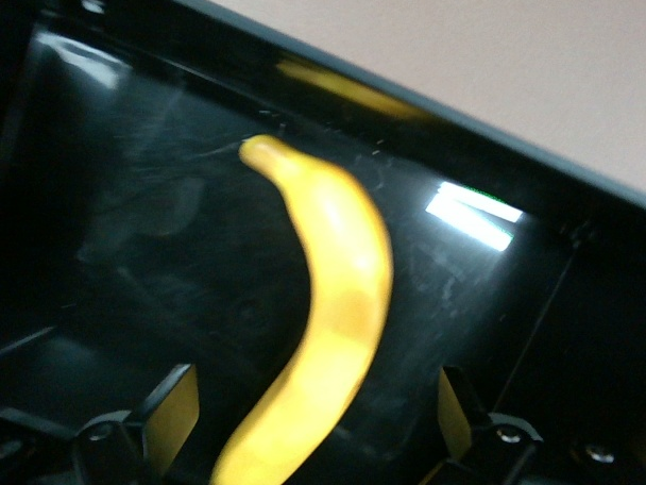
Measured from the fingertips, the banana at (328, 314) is 33mm away.
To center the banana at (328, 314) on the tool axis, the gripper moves 4mm to the right and 25mm up.
